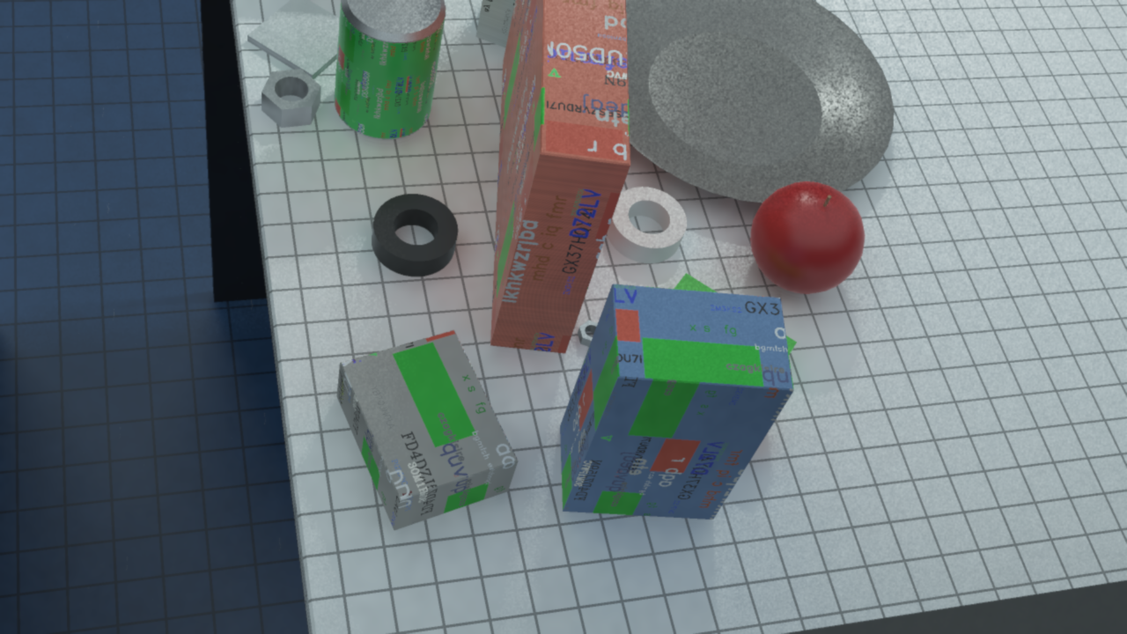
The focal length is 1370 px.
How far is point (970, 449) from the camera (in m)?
0.974
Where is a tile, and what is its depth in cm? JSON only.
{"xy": [299, 36], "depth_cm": 106.8}
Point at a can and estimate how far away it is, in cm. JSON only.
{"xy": [387, 64], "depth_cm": 96.4}
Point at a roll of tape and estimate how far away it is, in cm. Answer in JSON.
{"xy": [410, 254], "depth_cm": 95.6}
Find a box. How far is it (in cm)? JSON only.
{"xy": [425, 429], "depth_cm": 85.2}
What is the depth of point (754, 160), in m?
1.087
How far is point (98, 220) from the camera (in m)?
2.027
